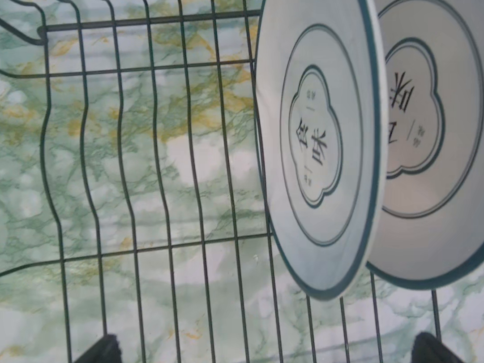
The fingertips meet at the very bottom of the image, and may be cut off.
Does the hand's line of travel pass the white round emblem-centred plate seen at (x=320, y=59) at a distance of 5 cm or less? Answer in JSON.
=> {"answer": false}
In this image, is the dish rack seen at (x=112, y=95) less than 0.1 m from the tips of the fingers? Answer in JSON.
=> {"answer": false}
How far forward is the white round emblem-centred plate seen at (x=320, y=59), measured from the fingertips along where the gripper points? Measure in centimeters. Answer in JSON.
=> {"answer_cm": 9.2}
